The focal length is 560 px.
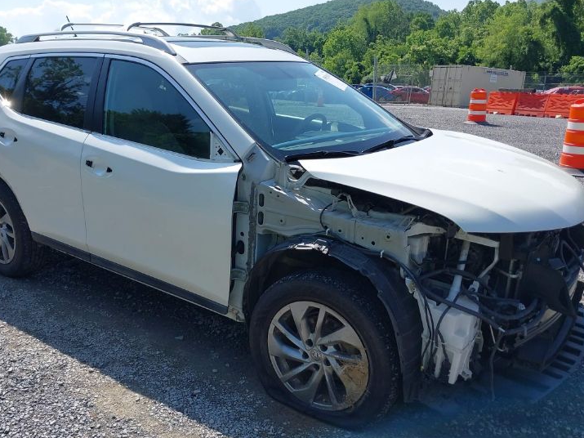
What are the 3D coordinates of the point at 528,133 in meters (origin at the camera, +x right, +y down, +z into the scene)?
(6.36, -2.30, 15.29)

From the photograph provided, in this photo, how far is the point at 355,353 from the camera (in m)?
2.86

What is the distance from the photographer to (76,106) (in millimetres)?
4014

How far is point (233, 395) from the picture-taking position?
3284 mm

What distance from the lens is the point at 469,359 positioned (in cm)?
275

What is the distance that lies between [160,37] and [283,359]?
2367 millimetres

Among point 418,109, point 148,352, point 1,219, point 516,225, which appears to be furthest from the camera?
point 418,109

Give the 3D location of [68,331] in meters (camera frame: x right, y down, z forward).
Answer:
(-1.64, 0.82, 4.00)

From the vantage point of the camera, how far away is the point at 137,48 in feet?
12.2

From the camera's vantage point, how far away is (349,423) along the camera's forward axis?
2921mm

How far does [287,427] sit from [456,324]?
1.08m

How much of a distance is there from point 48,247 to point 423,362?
3459mm

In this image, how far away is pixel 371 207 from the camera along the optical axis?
9.62ft

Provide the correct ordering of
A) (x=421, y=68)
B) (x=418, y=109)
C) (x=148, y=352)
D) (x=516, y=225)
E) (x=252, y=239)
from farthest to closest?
(x=421, y=68)
(x=418, y=109)
(x=148, y=352)
(x=252, y=239)
(x=516, y=225)

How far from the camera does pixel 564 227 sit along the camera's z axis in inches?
109

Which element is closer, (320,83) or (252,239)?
(252,239)

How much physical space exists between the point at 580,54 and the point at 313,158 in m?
64.1

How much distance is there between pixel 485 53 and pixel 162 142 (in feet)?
220

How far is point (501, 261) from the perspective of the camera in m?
2.84

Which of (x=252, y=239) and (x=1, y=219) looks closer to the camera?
(x=252, y=239)

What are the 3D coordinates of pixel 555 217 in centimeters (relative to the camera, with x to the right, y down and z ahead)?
(129, -1, 278)

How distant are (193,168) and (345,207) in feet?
3.10

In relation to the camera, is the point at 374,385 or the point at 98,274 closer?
the point at 374,385
